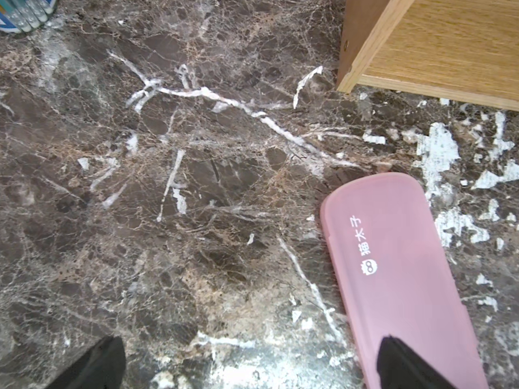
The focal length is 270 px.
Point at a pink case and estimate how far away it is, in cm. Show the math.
Location: (400, 295)
Endpoints: (350, 322), (457, 293)
Size in the image = sqrt((457 - 350)**2 + (322 - 293)**2) = 111 px
Real size ~ 7.8 cm
Distance = focal length * real size / size in the image = 270 * 7.8 / 111 = 19.0 cm
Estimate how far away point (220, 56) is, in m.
0.228
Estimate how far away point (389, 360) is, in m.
0.095
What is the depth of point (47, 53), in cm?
22.7
